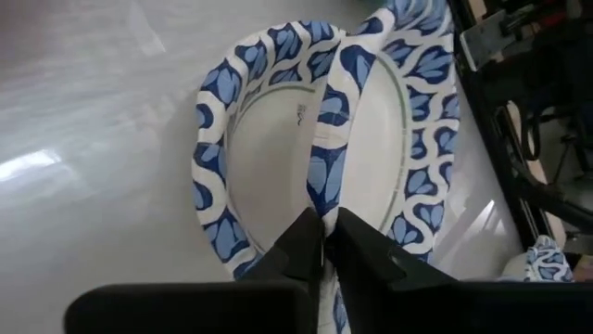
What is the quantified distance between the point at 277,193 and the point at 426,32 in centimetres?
12.4

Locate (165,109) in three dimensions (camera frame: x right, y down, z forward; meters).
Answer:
(-0.071, -0.033, 0.160)

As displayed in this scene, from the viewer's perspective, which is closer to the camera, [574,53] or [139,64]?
[139,64]

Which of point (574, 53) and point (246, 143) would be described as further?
point (574, 53)

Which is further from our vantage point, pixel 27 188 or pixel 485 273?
pixel 485 273

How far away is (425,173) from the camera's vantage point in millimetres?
179

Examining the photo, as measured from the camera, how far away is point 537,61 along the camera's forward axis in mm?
335

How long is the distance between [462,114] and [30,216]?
0.429 meters

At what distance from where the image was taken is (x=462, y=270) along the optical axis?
328 mm

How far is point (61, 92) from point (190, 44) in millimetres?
71

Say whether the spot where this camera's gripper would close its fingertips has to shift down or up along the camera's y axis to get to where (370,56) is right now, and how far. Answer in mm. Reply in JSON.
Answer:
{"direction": "up", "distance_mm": 57}

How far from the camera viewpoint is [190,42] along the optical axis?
17.4 cm

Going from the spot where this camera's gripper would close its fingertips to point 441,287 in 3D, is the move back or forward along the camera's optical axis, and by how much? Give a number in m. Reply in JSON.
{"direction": "back", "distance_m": 0.071}

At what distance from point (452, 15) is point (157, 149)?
1.343 ft

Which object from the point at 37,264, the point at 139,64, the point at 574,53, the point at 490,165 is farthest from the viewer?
the point at 490,165

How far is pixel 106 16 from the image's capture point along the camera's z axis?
0.486 ft

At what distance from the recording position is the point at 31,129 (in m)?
0.125

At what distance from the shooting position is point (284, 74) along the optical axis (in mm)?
193

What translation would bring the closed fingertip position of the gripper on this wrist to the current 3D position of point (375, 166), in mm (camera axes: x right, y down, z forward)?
(32, -21, 57)

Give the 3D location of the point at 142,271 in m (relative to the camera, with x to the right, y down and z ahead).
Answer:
(-0.075, 0.048, 0.142)

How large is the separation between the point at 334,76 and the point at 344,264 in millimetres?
57

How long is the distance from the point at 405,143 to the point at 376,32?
0.307 ft

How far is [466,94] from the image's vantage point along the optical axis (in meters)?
0.403

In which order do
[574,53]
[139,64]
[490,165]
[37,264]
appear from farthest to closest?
[490,165], [574,53], [139,64], [37,264]

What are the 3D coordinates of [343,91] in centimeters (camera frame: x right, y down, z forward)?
(1.4, -2.4, 9.3)

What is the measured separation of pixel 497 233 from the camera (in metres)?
0.397

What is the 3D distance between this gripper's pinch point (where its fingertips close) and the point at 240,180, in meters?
0.084
